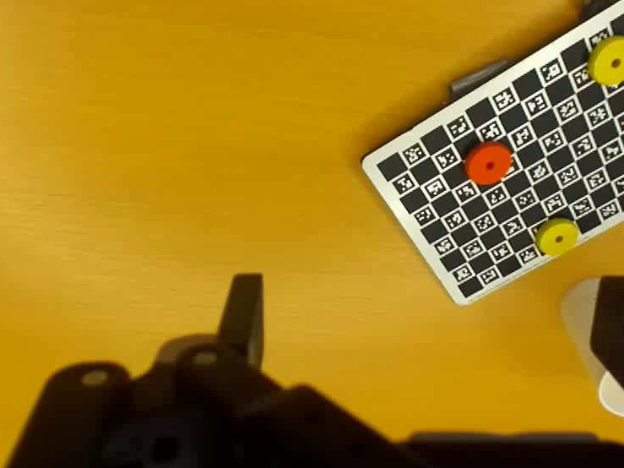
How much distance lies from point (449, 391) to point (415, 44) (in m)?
0.37

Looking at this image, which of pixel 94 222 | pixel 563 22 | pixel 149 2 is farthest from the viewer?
pixel 94 222

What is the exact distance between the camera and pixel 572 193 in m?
0.53

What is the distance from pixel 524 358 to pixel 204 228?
0.36m

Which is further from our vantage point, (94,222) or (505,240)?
(505,240)

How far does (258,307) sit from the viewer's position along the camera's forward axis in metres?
0.14

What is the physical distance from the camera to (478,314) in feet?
2.00

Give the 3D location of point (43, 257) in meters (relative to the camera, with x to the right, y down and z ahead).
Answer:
(-0.229, 0.020, 0.530)

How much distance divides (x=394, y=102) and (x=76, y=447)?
43.0 centimetres

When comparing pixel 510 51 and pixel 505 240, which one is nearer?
pixel 510 51

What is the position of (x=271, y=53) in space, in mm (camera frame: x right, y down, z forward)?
(-30, -135, 459)

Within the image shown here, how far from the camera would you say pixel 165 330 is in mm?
583

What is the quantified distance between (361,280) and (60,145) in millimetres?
282

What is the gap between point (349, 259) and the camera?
561 mm

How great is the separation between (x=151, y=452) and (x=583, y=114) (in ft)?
1.54

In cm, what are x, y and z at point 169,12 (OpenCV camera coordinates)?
(-10.2, -15.9, 43.7)

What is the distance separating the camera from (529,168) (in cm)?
51.3

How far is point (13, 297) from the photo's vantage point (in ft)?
1.80

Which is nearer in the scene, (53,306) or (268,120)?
(268,120)

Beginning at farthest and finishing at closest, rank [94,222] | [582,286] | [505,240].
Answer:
[582,286], [505,240], [94,222]

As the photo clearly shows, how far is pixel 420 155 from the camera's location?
49.3 centimetres

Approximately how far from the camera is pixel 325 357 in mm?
619

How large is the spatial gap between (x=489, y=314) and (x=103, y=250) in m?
0.37
